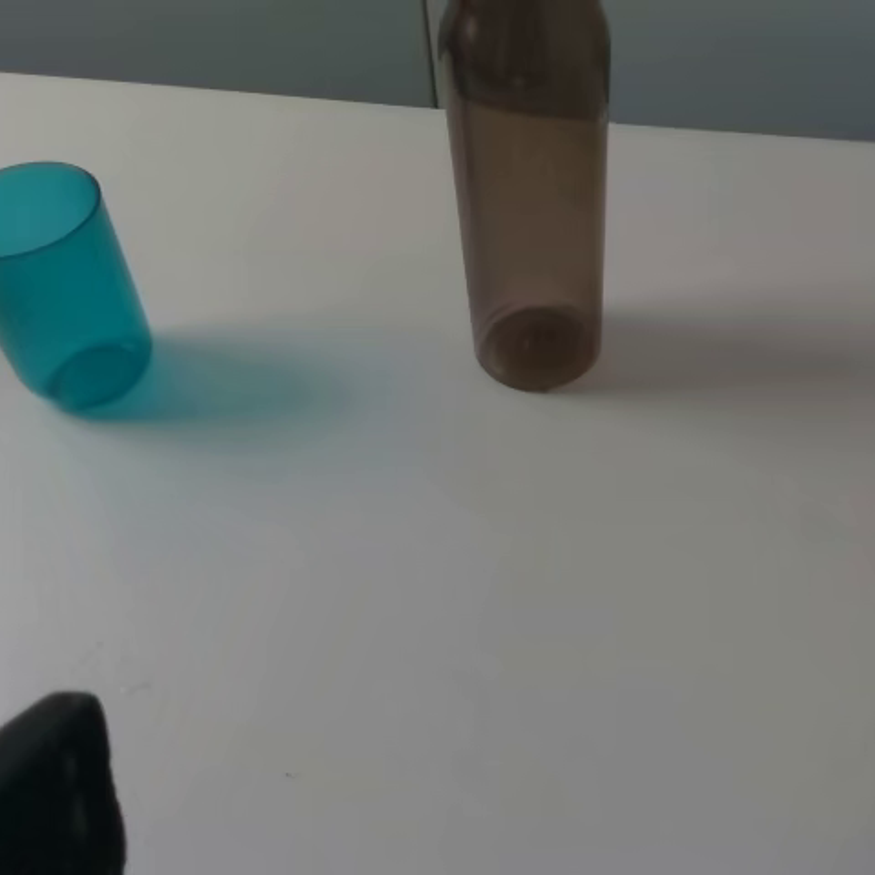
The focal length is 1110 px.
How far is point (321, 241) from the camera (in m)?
0.60
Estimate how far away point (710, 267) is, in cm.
55.8
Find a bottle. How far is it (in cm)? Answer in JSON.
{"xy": [525, 192], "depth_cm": 42.9}
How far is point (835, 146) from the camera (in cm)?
62.1
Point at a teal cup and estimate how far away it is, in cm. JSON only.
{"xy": [48, 279], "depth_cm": 46.2}
